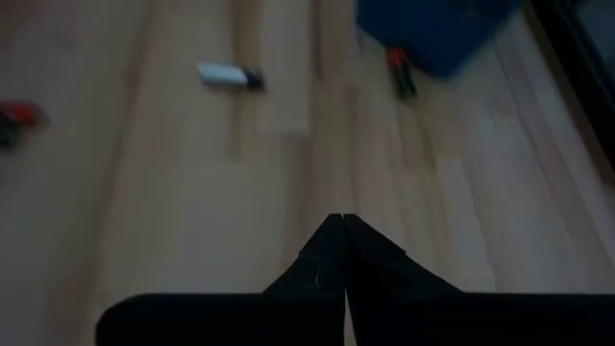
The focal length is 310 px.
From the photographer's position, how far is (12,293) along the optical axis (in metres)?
0.175

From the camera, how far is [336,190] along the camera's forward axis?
221 millimetres

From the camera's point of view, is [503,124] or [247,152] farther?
[503,124]

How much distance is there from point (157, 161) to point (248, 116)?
73 mm

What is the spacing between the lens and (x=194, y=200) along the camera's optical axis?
208 mm

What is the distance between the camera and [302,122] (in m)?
0.242

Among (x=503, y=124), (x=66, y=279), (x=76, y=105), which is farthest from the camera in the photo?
(x=503, y=124)

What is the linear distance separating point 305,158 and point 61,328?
0.175 meters

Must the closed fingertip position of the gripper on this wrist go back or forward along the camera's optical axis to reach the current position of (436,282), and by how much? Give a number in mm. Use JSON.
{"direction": "back", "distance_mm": 48}

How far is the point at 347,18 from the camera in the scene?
29.7 centimetres

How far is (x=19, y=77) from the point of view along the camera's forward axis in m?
0.234

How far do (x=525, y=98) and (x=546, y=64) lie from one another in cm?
5.5

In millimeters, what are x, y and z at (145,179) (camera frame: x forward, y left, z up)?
(210, 112, -3)

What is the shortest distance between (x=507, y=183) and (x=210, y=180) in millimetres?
222

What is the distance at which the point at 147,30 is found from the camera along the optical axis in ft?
0.872

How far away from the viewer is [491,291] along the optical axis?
0.207 m

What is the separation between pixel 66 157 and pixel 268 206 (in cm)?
14.3

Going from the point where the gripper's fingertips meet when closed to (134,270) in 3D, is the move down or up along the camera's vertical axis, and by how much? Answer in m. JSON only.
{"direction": "down", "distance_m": 0.039}

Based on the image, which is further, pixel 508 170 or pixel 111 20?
pixel 111 20

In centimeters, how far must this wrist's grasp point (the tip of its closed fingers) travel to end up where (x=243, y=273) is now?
10.6

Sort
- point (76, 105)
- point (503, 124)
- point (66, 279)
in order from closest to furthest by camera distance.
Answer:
1. point (66, 279)
2. point (76, 105)
3. point (503, 124)

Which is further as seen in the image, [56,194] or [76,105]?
[76,105]

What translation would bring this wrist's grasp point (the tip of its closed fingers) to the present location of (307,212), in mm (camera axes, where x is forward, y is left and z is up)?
(103, 12, -8)

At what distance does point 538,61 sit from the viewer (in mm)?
298

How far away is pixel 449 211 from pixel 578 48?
22.0cm

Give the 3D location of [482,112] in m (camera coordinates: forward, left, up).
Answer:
(0.264, -0.147, 0.052)

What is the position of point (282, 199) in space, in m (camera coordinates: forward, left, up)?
(0.214, 0.020, -0.017)
